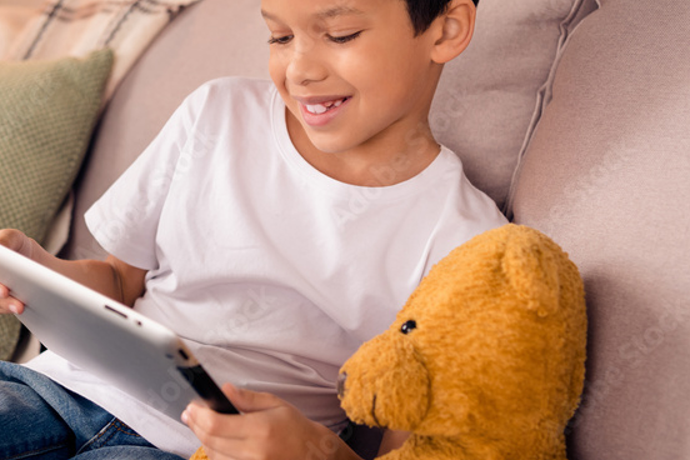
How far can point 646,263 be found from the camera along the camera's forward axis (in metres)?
0.77

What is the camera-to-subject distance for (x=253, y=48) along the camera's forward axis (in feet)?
3.90

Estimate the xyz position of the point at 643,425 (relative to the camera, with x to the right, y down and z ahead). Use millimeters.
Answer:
(235, 155, 731)

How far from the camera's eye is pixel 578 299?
28.2 inches

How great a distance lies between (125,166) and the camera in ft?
4.07

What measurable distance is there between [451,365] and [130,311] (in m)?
0.24

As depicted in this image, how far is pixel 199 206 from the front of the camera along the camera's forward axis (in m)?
0.96

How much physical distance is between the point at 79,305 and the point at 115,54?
2.73ft

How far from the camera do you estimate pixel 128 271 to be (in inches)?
40.7

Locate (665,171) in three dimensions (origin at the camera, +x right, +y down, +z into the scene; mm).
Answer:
(280, -52, 803)

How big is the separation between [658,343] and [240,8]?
0.79 metres

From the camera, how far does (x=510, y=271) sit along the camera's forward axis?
0.67 meters

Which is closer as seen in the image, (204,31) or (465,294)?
(465,294)

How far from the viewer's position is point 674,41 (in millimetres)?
875

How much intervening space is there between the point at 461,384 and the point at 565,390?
0.10 meters

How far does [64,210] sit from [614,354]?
33.3 inches

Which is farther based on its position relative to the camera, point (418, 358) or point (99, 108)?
point (99, 108)

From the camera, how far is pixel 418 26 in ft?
2.88

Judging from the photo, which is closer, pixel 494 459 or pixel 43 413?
pixel 494 459

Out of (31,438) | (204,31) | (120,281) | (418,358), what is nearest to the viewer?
(418,358)

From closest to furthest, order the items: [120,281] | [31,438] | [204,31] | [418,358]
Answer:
[418,358], [31,438], [120,281], [204,31]

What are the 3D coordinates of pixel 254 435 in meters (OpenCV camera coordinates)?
(-0.07, 0.15, 0.65)

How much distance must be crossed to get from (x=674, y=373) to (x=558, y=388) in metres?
0.10
